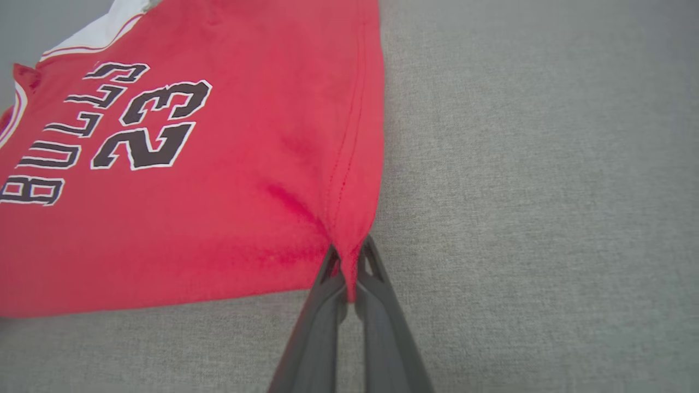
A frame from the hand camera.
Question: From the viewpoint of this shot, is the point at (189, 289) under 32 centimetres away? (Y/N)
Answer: Y

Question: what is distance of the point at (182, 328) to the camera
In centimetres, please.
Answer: 14.2 centimetres

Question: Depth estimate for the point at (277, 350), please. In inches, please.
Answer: 5.1 inches

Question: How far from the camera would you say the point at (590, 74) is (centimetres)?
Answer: 15.8 centimetres

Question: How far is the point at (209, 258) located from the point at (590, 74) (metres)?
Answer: 0.250 metres

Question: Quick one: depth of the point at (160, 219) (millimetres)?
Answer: 159 millimetres

